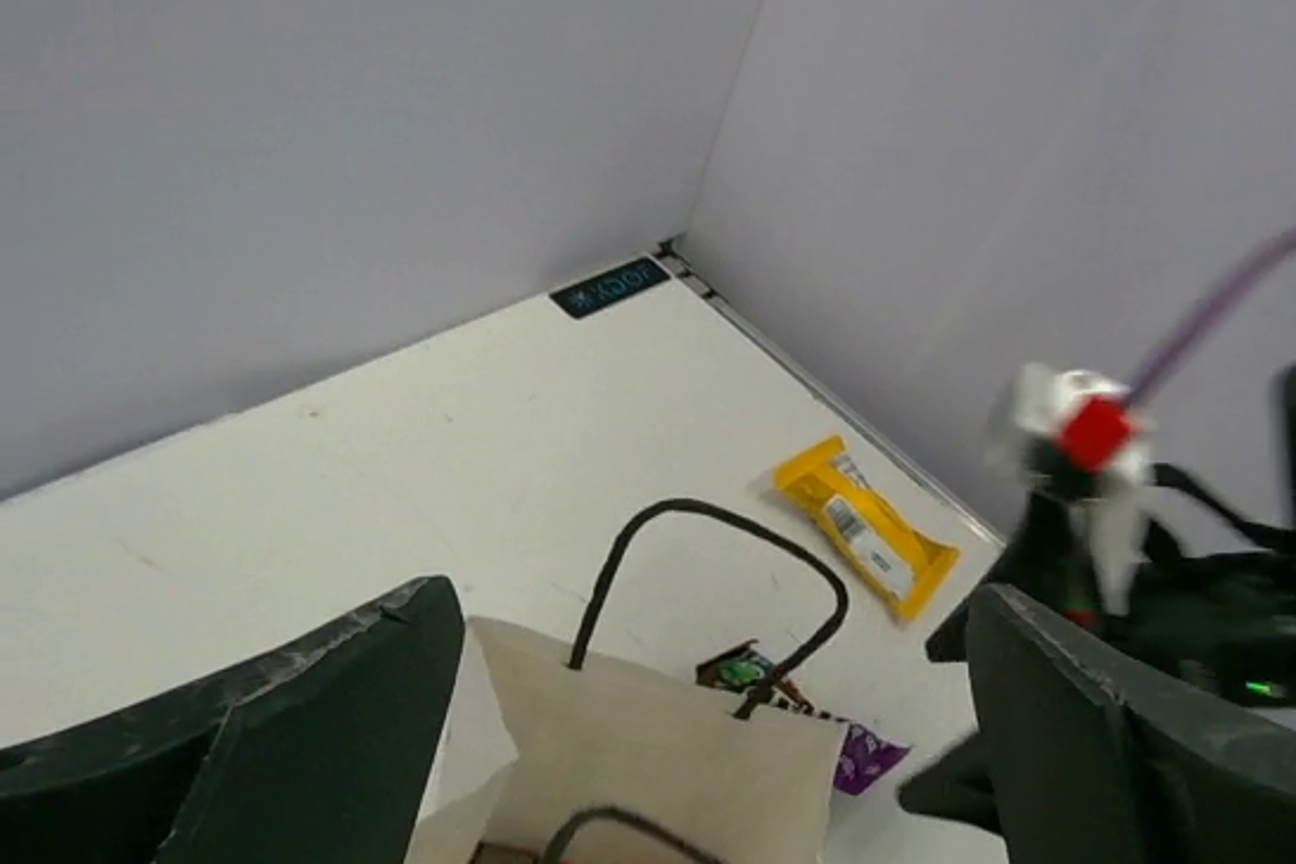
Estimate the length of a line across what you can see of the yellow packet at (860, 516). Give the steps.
Real span: about 13.1 cm
Opposite edges: (800, 456), (934, 590)
Span in pixels = sqrt((934 - 800)^2 + (590 - 456)^2) = 190 px
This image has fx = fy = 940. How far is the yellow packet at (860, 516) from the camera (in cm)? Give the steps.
Distance = focal length * real span / span in pixels = 940 * 13.1 / 190 = 64.8 cm
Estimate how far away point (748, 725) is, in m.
0.302
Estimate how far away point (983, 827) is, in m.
0.368
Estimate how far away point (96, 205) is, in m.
0.420
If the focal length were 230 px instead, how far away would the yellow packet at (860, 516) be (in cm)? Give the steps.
Distance = focal length * real span / span in pixels = 230 * 13.1 / 190 = 15.9 cm
